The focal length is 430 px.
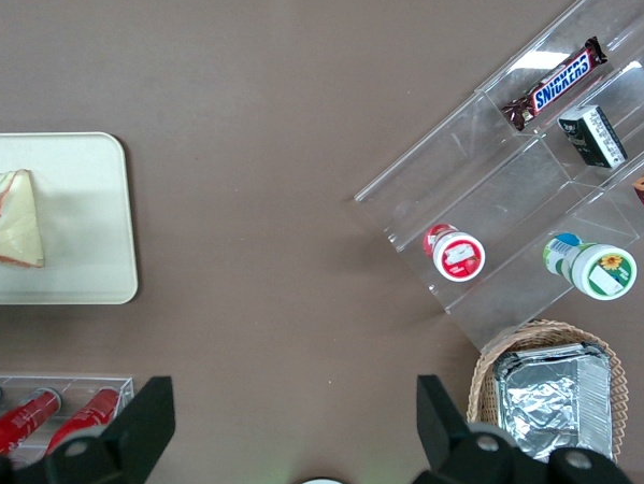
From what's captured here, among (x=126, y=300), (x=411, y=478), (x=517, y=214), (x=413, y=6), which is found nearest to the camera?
(x=413, y=6)

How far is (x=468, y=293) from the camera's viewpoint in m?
0.598

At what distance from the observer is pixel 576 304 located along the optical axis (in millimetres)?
647

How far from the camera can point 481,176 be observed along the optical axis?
1.957ft

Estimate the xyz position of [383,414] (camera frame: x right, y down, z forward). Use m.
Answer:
(0.098, 0.277, 0.691)

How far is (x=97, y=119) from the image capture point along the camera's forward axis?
59.9 cm

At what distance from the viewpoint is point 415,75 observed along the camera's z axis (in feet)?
1.872

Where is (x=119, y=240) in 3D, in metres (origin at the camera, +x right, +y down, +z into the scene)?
(-0.299, -0.003, 0.636)

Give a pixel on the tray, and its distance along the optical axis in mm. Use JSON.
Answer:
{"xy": [82, 268], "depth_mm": 648}

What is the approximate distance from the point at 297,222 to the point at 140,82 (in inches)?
11.39

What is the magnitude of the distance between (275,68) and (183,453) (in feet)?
2.057

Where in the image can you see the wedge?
[13, 221]

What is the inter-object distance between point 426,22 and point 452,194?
23.1cm

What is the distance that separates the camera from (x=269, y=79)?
22.81 inches

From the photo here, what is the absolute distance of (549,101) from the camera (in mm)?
524

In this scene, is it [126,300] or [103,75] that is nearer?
[103,75]

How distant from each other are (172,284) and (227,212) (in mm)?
142

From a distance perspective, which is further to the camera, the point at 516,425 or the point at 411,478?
the point at 411,478

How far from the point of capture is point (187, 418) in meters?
0.705
